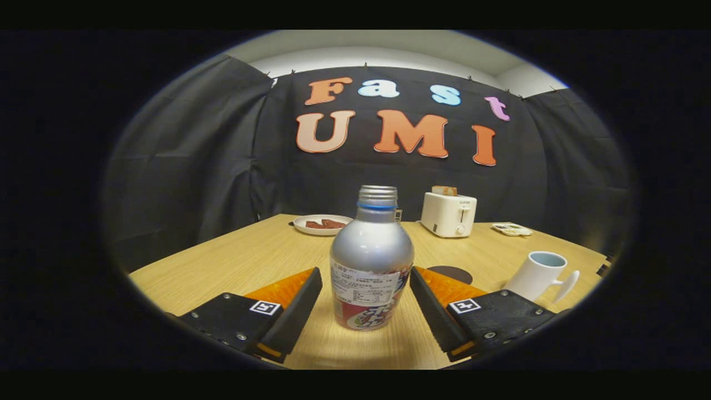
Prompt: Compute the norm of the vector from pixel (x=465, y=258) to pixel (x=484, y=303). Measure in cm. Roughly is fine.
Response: Around 37 centimeters

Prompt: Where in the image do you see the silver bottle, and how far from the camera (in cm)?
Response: (x=371, y=261), 12 centimeters

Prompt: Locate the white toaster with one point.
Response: (x=447, y=214)

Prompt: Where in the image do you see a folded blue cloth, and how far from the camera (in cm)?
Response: There isn't a folded blue cloth in this view.

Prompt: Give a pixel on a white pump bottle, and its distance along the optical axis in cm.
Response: No white pump bottle in view, so I can't say.

